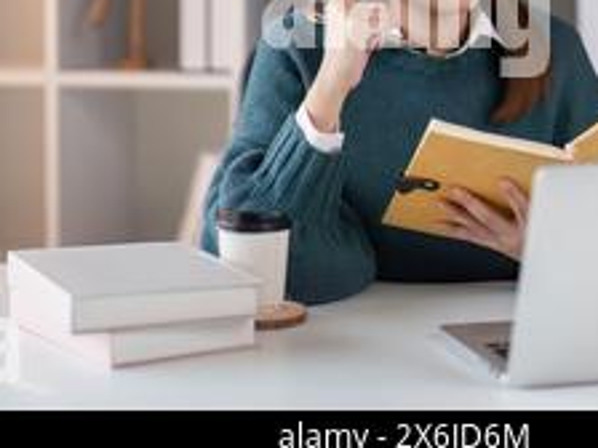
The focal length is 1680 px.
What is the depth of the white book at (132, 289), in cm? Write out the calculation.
Endpoints: (8, 298), (257, 281)
Actual span ≈ 23.4 cm
Apparent span = √((257 - 8)² + (298 - 281)²) = 250 px
Depth = focal length · actual span / apparent span = 1680 · 23.4 / 250 = 157.2 cm
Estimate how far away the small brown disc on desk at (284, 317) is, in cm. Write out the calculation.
Endpoints: (254, 321), (307, 310)
Actual span ≈ 5.4 cm
Apparent span = √((307 - 254)² + (321 - 310)²) = 54 px
Depth = focal length · actual span / apparent span = 1680 · 5.4 / 54 = 168.0 cm
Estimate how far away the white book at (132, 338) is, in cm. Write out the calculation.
Endpoints: (10, 322), (256, 333)
Actual span ≈ 22.8 cm
Apparent span = √((256 - 10)² + (333 - 322)²) = 246 px
Depth = focal length · actual span / apparent span = 1680 · 22.8 / 246 = 155.7 cm
